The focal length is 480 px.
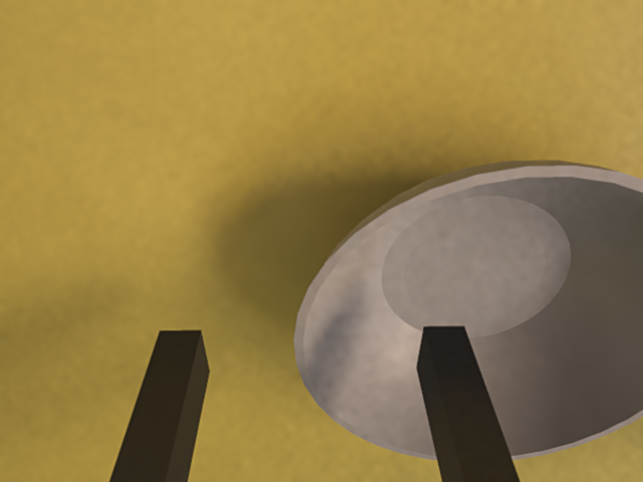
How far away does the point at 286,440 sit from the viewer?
0.263 meters

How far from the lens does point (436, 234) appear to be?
0.175 m

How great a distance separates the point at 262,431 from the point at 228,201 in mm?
144

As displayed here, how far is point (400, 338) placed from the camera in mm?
200

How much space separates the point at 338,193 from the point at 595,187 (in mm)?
80

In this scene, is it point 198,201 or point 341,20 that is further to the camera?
point 198,201

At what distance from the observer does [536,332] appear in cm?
19.7

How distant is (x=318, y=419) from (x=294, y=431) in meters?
0.017

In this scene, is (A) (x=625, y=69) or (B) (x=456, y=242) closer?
(A) (x=625, y=69)

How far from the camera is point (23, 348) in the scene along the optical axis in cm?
22.4

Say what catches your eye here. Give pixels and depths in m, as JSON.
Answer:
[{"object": "bowl", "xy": [511, 294], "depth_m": 0.191}]

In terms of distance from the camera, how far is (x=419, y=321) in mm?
200

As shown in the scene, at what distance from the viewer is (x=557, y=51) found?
0.460 feet

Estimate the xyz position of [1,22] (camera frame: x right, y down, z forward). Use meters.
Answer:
(-0.093, -0.063, 0.140)

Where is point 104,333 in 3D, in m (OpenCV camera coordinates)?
(-0.097, 0.042, 0.217)

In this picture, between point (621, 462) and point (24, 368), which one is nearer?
point (24, 368)

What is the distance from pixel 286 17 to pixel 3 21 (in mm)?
82

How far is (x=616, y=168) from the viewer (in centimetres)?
16.2
